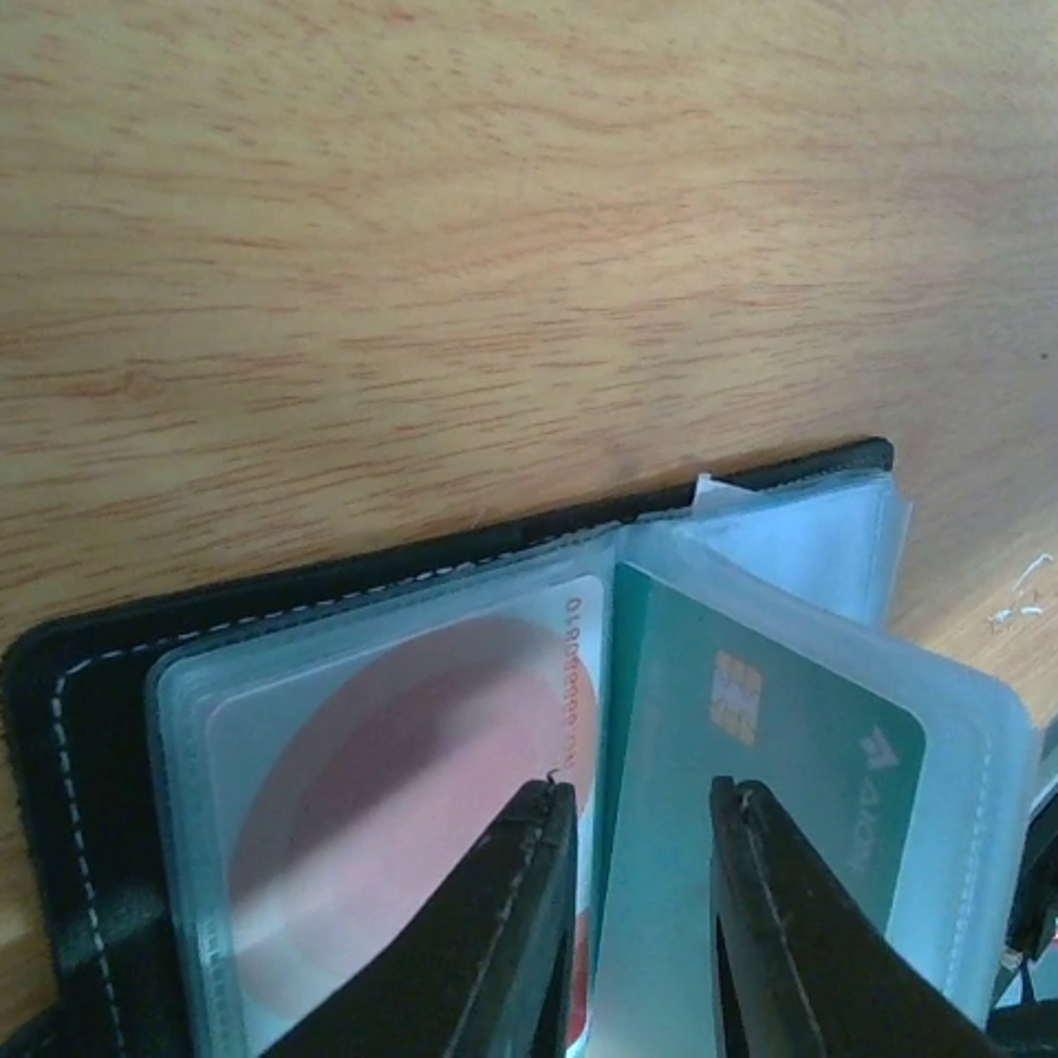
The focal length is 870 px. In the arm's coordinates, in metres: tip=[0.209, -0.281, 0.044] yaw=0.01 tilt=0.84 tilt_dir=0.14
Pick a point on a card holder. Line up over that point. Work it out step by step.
Card holder: at (76, 673)
Where the gripper would land: (499, 737)
Gap right in the picture: about -0.042 m
Gap up in the picture: about 0.024 m
Picture right, in the arm's axes = (cos(yaw), sin(yaw)) = (cos(0.01), sin(0.01)) = (1.000, 0.010)
Picture up, in the arm's axes = (-sin(yaw), cos(yaw)) = (-0.010, 1.000)
Move = gap right * picture right + gap up * picture up = -0.042 * (1.000, 0.010) + 0.024 * (-0.010, 1.000) = (-0.042, 0.024) m
Goal = tip + move = (0.209, -0.281) + (-0.042, 0.024) = (0.167, -0.257) m
Length of the move = sqrt((-0.042)^2 + 0.024^2) = 0.048 m
Already lined up (within 0.02 m)? 0.048 >= 0.02, so no
